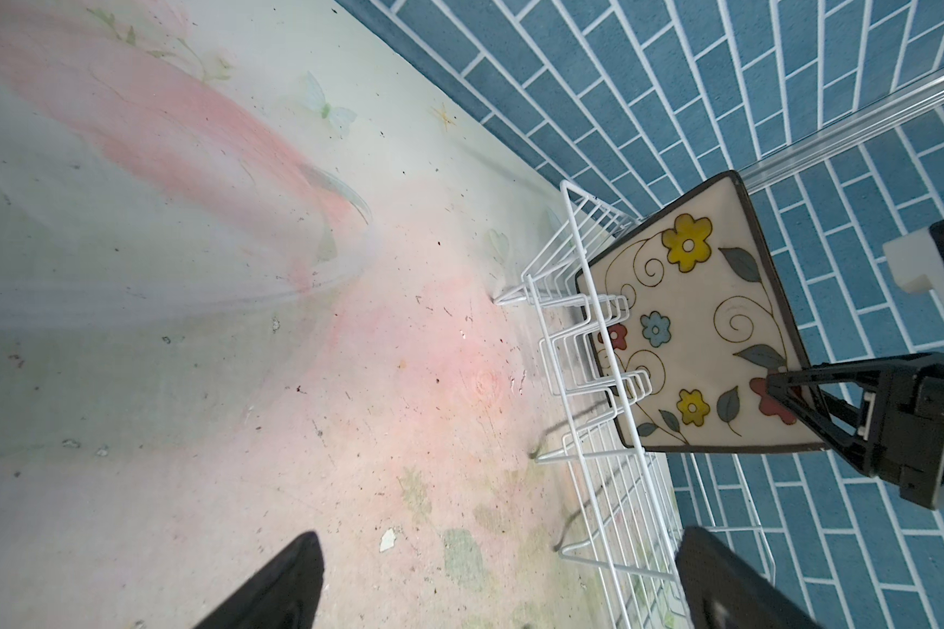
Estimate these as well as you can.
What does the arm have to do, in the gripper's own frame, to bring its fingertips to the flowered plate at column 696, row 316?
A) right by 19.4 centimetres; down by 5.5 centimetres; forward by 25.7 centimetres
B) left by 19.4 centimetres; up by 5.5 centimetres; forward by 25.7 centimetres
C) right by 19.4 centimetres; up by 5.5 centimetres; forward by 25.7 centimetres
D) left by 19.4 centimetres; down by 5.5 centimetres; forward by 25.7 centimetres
A
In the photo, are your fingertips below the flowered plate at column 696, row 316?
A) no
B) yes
B
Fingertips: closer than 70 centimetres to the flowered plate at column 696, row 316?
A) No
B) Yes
B
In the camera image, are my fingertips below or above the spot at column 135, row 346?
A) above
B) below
B
